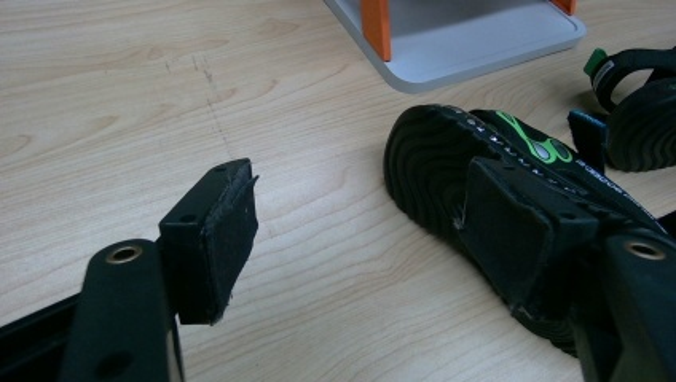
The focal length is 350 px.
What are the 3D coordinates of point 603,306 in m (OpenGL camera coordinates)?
(0.051, -0.022, -0.067)

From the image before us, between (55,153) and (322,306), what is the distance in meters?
0.195

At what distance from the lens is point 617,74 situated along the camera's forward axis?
268 millimetres

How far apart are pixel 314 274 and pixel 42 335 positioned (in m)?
0.146

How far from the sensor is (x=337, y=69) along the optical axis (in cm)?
29.3

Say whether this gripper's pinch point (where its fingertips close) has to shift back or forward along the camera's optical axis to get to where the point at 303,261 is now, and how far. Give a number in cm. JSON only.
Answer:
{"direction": "forward", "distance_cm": 9.6}

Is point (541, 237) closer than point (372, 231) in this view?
Yes

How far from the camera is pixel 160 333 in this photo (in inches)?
2.10

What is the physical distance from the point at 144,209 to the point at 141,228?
13mm

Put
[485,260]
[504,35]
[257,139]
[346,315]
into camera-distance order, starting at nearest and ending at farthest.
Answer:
[485,260] < [346,315] < [257,139] < [504,35]

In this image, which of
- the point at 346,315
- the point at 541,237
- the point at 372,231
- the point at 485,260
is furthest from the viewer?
the point at 372,231

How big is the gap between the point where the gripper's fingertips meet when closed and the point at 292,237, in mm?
113

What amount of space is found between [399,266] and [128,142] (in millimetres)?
195

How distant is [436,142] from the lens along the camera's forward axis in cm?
18.7

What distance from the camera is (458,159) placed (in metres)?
0.181

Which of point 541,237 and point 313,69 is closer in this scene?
point 541,237

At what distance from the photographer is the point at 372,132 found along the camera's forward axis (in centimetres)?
26.3

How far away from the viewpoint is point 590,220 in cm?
7.0

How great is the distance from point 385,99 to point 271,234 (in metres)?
0.147

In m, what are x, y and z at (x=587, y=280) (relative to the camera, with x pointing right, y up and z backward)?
(0.051, -0.018, -0.070)

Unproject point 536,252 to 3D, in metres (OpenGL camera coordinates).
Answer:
(0.043, -0.013, -0.074)

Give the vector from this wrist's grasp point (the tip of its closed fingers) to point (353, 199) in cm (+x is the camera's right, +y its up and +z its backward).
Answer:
(0.5, -1.0, -12.3)

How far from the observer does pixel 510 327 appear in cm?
20.1

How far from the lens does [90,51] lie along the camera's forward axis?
10.48 inches

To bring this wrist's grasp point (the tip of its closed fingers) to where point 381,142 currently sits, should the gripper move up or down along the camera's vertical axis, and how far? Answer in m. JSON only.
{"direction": "up", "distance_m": 0.032}

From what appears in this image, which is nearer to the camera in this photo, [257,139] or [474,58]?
[257,139]

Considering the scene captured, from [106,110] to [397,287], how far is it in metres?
0.231
